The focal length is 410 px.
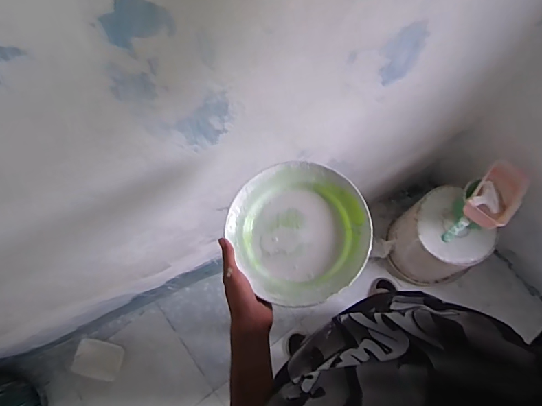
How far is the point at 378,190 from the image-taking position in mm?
1411

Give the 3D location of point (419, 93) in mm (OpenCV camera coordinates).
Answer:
(452, -333, 1211)

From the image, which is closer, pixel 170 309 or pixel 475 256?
pixel 475 256

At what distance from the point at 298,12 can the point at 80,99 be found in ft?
0.897

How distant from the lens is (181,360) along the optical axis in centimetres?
160.8

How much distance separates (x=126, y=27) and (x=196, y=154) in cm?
30.4

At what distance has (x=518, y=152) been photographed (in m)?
1.141

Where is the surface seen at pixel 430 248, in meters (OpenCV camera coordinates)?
(0.510, 0.146, 1.271)

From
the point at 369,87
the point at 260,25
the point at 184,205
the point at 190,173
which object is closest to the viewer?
the point at 260,25

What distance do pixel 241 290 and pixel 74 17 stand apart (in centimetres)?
37.2

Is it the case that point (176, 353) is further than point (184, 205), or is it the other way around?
point (176, 353)

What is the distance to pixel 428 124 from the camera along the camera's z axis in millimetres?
1271

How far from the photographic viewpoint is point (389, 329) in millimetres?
414

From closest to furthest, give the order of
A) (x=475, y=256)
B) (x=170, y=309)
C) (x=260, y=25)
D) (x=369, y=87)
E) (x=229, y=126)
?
(x=260, y=25), (x=229, y=126), (x=369, y=87), (x=475, y=256), (x=170, y=309)

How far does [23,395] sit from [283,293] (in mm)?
1311

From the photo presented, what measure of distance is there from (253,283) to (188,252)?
2.151 feet

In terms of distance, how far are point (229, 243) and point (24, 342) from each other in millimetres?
1044

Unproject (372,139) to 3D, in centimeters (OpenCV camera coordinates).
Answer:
(31.6, -19.7, 124.1)

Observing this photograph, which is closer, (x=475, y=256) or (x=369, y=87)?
(x=369, y=87)

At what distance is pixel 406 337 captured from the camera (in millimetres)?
384

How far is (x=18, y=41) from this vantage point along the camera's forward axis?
0.375 m

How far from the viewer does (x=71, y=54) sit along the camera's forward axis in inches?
16.16

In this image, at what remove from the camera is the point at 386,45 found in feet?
2.023
